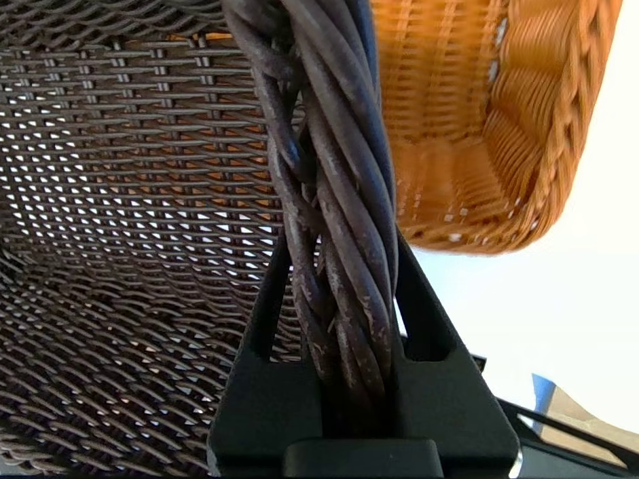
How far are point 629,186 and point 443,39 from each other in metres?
0.150

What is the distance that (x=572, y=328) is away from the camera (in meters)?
0.329

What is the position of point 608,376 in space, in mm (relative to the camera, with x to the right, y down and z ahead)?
(211, 100, 330)

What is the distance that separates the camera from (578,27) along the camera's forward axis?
0.154m

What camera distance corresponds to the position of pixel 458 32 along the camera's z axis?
0.935 feet

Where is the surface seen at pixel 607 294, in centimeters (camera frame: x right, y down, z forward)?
(19.8, 3.8, 31.3)

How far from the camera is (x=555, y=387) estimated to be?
33.4cm

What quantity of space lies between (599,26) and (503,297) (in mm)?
225

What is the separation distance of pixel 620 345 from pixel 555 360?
0.043m

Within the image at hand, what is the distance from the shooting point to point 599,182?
0.956ft

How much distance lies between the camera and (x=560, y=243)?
0.312 metres

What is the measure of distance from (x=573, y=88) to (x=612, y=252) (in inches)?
7.34

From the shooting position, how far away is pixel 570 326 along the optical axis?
329mm

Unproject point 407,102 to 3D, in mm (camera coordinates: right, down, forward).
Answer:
(60, -95, 307)

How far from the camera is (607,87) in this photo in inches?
10.74

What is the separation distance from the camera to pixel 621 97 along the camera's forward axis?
272 millimetres
